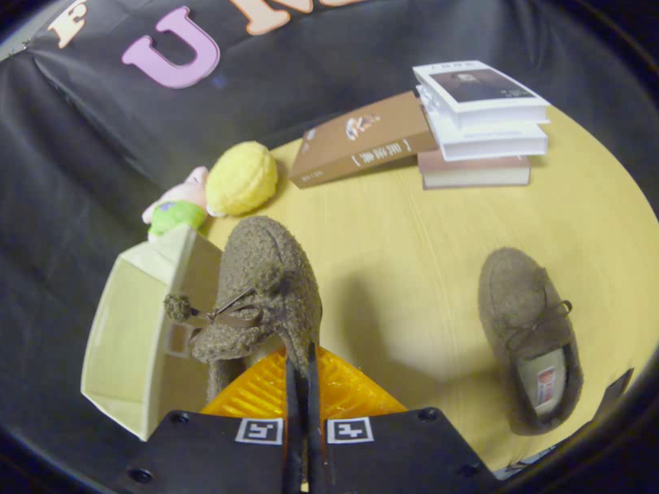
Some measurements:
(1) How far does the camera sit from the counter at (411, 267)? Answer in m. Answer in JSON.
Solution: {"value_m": 0.317}
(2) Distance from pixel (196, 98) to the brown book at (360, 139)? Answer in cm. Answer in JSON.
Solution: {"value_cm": 57.7}
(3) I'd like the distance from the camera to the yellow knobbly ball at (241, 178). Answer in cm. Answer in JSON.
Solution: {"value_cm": 44.2}
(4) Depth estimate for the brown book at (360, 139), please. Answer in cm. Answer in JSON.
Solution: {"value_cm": 40.8}
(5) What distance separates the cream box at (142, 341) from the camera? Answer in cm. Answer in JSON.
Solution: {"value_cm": 31.4}
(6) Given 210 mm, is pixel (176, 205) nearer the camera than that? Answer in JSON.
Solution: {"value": false}
